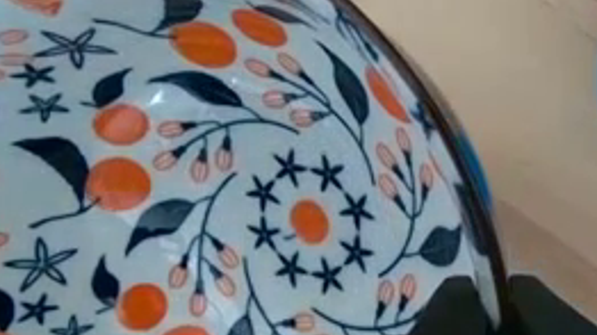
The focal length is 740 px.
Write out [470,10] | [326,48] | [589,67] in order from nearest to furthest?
[326,48] < [589,67] < [470,10]

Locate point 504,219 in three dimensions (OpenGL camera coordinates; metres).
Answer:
(0.107, -0.027, -0.372)

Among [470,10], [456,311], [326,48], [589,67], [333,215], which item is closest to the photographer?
[456,311]

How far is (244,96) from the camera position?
0.152 meters

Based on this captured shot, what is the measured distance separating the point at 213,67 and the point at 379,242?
0.047m

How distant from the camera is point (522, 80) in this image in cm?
34.8

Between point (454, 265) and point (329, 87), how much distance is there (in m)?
0.040

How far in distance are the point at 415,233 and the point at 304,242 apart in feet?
0.097

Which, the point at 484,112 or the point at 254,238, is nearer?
the point at 254,238

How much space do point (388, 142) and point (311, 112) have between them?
0.018m

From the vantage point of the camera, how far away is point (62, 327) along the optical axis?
0.537 ft

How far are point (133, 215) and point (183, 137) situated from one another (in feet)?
0.070

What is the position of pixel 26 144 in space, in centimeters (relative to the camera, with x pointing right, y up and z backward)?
(-5.3, 0.4, -15.8)

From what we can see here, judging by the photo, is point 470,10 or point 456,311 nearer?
point 456,311

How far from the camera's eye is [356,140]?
0.469 feet

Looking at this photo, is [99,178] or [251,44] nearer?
[251,44]

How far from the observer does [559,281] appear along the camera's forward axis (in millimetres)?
365

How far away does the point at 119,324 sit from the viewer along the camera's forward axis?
0.167 m

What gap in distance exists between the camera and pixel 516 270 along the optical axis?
37.7 cm

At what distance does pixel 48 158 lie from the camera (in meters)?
0.161

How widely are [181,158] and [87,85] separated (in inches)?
0.92

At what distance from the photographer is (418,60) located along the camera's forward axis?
37.7 cm

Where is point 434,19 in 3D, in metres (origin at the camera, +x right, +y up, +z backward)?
(0.068, 0.074, -0.365)
